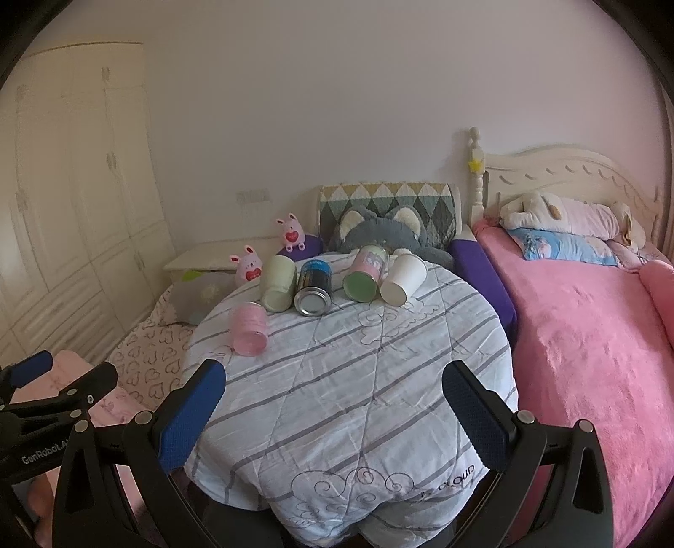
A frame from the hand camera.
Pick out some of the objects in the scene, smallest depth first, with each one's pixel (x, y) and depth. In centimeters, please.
pink cup: [249, 324], 38.5 cm
black metal can: [313, 297], 44.9 cm
white paper cup: [408, 272], 46.0 cm
pink cup: [362, 281], 47.4 cm
pale green cup: [278, 281], 47.9 cm
pink rabbit toy: [249, 266], 84.2 cm
yellow star: [475, 166], 103.5 cm
gray plush toy: [402, 228], 107.3 cm
pink rabbit toy: [292, 234], 113.8 cm

